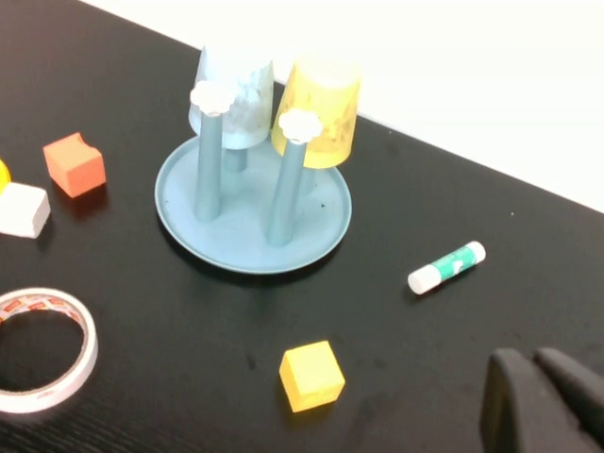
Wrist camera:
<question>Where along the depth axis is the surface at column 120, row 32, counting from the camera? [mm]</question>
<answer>I'd say 646 millimetres.</answer>
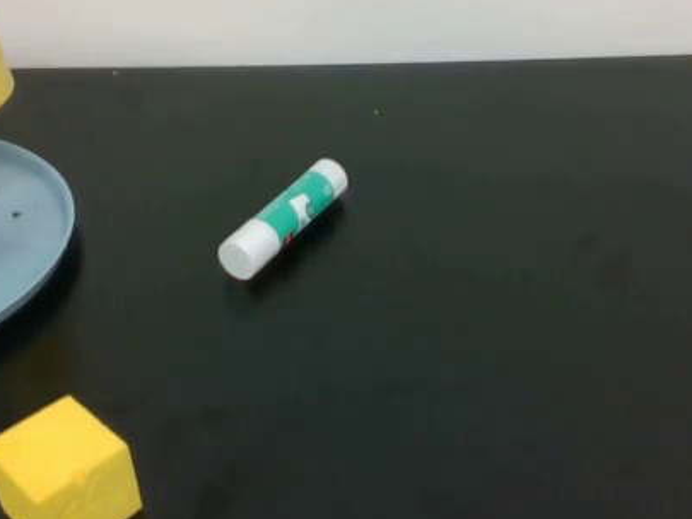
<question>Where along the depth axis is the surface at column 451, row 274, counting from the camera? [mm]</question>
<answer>I'd say 462 millimetres.</answer>
